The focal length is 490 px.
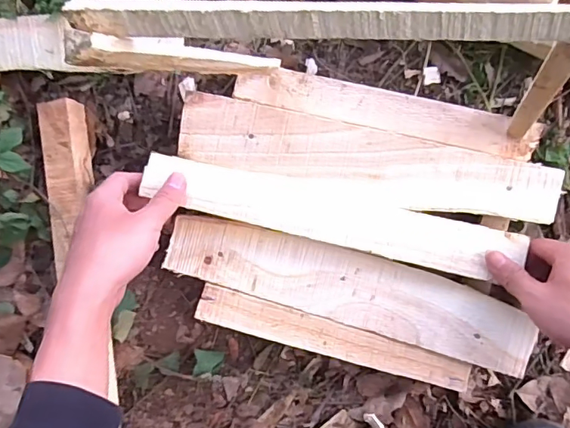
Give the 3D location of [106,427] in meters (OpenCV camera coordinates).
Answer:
(-0.122, 0.150, 0.359)

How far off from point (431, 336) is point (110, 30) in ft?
1.126

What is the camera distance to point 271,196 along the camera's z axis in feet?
1.473

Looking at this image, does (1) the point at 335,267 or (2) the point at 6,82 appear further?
(2) the point at 6,82

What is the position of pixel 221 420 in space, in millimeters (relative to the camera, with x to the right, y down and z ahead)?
(-60, 208, 498)

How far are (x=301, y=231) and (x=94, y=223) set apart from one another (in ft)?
0.544

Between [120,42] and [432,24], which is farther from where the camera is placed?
[120,42]

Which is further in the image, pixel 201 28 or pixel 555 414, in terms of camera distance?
pixel 555 414

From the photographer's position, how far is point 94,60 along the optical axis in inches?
10.40

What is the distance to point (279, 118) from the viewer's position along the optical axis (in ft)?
1.488

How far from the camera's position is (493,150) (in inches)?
16.60

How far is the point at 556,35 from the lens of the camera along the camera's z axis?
19.7cm

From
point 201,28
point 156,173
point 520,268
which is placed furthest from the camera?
point 156,173

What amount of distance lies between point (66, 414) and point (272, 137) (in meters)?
0.268

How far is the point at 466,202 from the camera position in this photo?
0.421 meters

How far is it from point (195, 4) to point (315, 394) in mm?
367

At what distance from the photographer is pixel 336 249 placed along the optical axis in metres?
0.453

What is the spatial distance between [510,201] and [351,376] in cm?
22.6

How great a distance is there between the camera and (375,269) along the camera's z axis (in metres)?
0.444

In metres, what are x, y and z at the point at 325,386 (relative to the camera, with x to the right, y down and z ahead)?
(0.042, 0.170, 0.472)

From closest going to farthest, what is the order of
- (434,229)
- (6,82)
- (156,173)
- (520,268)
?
(520,268), (434,229), (156,173), (6,82)

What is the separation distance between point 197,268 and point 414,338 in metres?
0.217

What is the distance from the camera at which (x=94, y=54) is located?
0.261 metres
